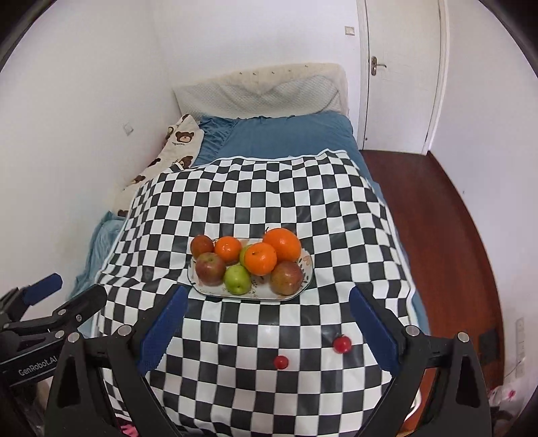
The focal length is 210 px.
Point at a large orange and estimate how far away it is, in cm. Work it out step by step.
Location: (284, 241)
Edge pixels: (272, 229), (296, 260)
Apparent span = √((296 - 272)² + (260 - 229)²) = 39 px
Physical span ≈ 8.1 cm
Distance from the camera = focal length · physical span / apparent span = 210 · 8.1 / 39 = 43.6 cm
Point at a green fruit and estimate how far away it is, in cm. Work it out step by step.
Location: (238, 282)
Edge pixels: (234, 265), (240, 295)
Apparent span = √((240 - 234)² + (295 - 265)²) = 31 px
Physical span ≈ 6.0 cm
Distance from the camera = focal length · physical span / apparent span = 210 · 6.0 / 31 = 40.6 cm
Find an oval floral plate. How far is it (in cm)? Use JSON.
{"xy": [260, 291], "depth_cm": 41.4}
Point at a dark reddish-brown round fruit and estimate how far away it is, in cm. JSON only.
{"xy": [202, 244], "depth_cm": 43.9}
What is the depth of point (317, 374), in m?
0.291
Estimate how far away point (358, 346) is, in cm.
30.4
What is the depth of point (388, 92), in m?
1.372
